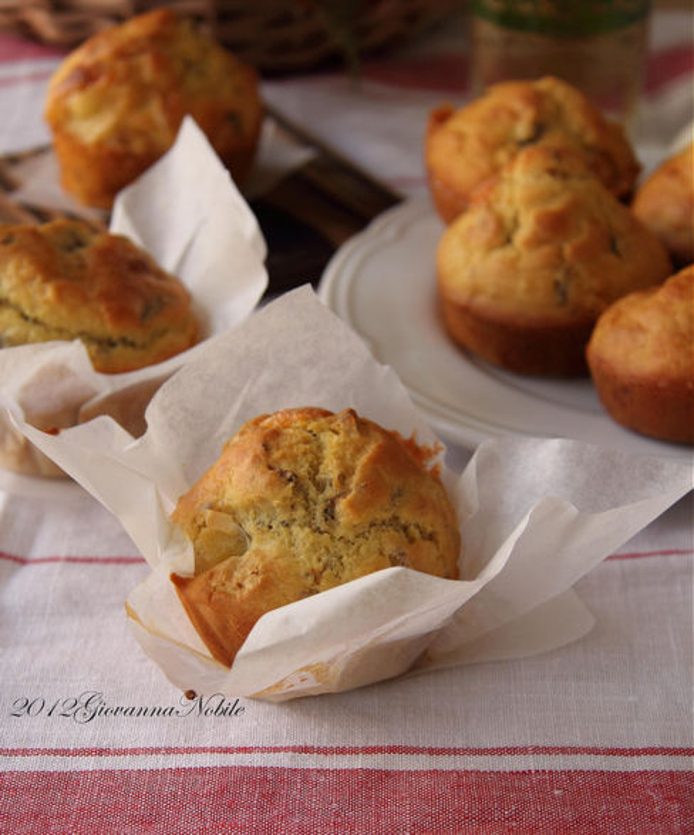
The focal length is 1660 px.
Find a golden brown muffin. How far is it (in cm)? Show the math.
Pixel: (306, 518)
Endpoints: (172, 575), (428, 470)
Size in the image = √((428 - 172)² + (575 - 470)²) = 277 px
Real size ≈ 6.9 cm
Distance = focal length · real size / size in the image = 1660 · 6.9 / 277 = 41.4 cm
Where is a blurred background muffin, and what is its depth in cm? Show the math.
Pixel: (542, 263)
Endpoints: (471, 349), (602, 184)
Size in the image = √((602 - 471)² + (349 - 184)²) = 211 px
Real size ≈ 6.7 cm
Distance = focal length · real size / size in the image = 1660 · 6.7 / 211 = 52.7 cm
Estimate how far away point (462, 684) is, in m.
0.422
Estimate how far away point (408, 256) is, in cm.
59.5
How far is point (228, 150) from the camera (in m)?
0.650
